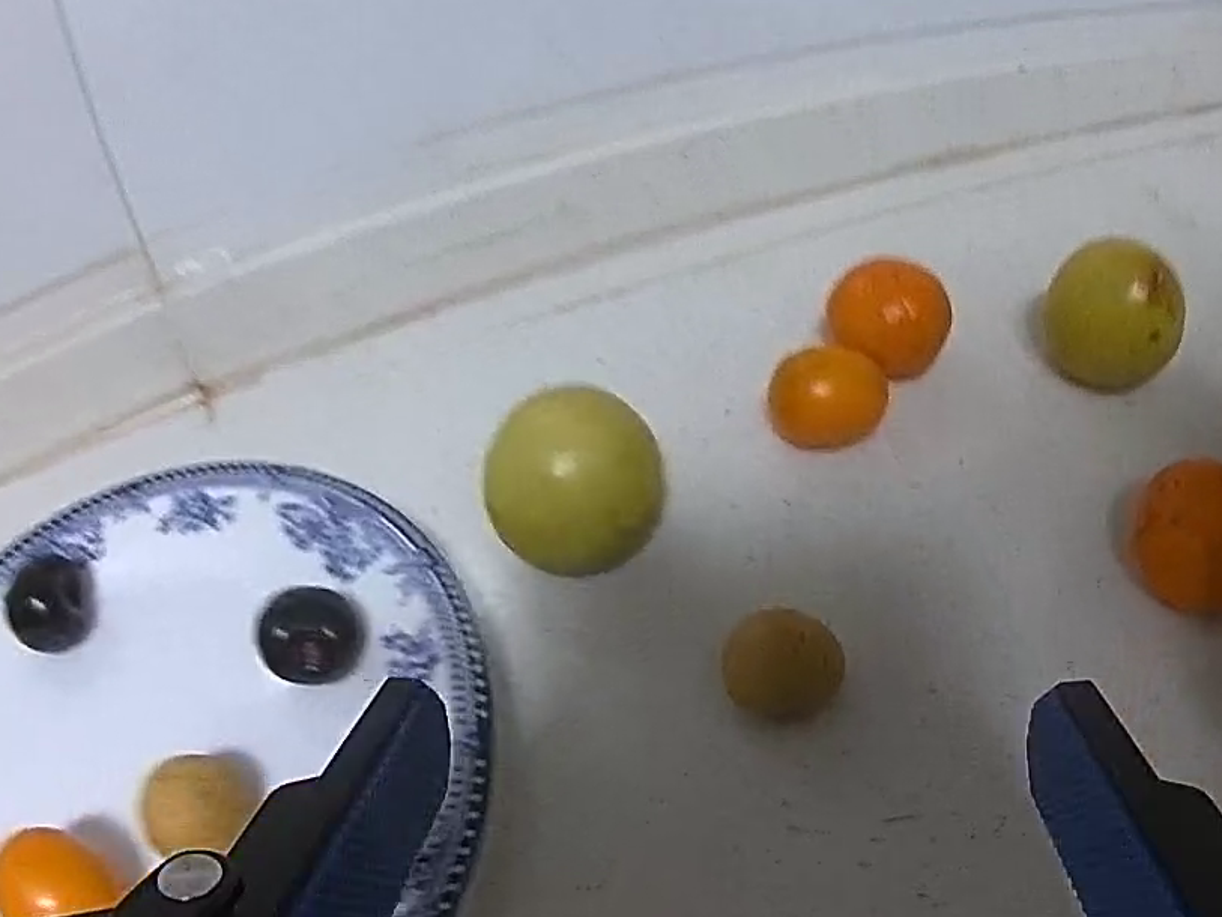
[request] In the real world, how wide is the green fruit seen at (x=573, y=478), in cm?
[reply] 5 centimeters.
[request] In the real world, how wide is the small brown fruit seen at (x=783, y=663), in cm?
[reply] 3 centimeters.
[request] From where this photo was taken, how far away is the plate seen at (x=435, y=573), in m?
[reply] 0.23 meters.
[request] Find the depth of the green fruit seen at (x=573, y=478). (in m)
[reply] 0.23 meters.
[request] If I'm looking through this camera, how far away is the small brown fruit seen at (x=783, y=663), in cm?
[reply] 20 centimeters.
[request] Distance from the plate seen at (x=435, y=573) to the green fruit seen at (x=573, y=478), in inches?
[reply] 2 inches.
